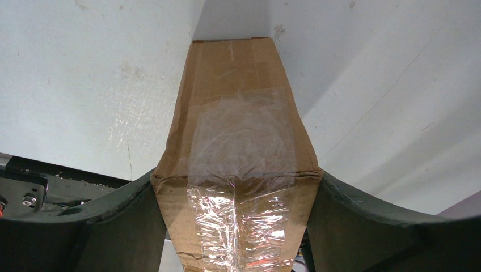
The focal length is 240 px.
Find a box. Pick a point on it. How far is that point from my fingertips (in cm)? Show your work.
Where the fingertips would meet: pixel (238, 165), depth ~ 14.9 cm
Box: pixel (237, 174), depth ~ 10.5 cm
Forward = object depth - fingertip depth = 10.5 - 14.9 = -4.4 cm
Right of the fingertips ~ 0.1 cm
Down from the fingertips ~ -0.1 cm
Total distance = sqrt(forward**2 + right**2 + down**2) = sqrt((-4.4)**2 + 0.1**2 + (-0.1)**2) = 4.4 cm
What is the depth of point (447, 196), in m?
0.529
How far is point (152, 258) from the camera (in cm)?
10.7
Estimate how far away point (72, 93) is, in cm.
24.4
